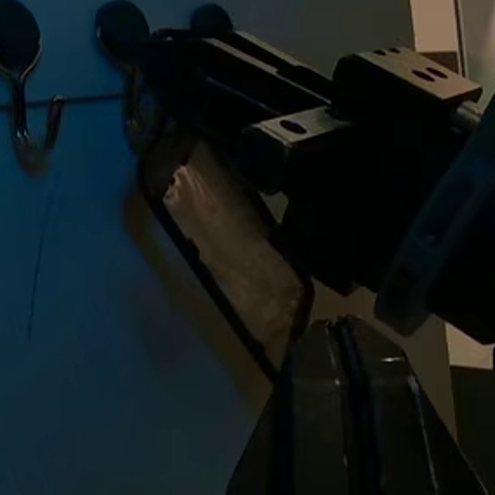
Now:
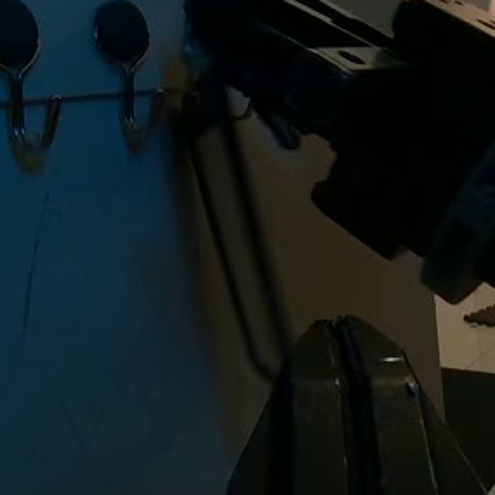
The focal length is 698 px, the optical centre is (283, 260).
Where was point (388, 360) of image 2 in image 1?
on the gripper
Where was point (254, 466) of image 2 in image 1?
on the gripper
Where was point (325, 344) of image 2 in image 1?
on the gripper
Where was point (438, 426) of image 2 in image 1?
on the gripper
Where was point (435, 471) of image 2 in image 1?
on the gripper
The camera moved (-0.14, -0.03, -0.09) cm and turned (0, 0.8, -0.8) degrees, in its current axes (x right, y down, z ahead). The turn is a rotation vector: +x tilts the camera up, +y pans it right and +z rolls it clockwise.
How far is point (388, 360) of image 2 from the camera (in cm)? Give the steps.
Same point in image 1: it moves with the camera, so can't triangulate
Depth by eye ≈ 9.4 cm
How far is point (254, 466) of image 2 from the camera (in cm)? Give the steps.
Same point in image 1: it moves with the camera, so can't triangulate
Depth by eye ≈ 8.2 cm
